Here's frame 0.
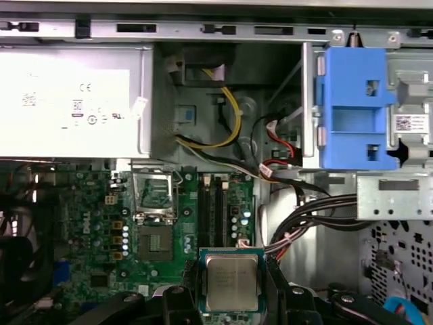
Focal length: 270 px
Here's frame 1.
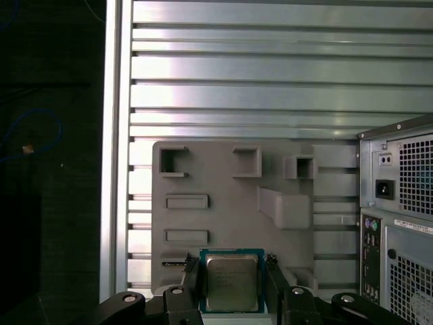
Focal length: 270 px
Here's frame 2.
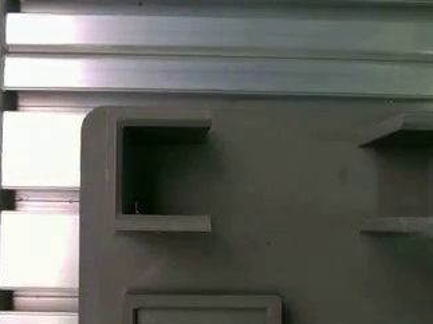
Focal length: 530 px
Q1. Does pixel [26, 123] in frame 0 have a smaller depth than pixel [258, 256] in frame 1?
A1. no

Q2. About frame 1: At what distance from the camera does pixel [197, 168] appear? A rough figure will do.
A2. 36 centimetres

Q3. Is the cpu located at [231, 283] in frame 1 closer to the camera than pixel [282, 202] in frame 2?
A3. yes

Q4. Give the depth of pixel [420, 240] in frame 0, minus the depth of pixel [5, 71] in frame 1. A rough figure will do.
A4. -95 centimetres

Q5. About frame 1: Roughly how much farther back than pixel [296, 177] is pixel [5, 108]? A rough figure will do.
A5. 84 centimetres

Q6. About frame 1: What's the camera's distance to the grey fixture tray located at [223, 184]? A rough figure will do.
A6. 36 centimetres

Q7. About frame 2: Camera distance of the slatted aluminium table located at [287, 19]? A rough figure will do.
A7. 22 centimetres

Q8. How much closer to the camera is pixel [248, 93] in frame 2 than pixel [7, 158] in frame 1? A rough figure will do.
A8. 98 centimetres

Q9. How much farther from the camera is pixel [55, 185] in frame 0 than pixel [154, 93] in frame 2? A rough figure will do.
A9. 8 centimetres

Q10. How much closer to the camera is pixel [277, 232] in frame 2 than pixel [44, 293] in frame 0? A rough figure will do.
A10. 5 centimetres

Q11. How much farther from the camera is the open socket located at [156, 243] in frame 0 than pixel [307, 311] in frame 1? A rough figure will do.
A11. 23 centimetres

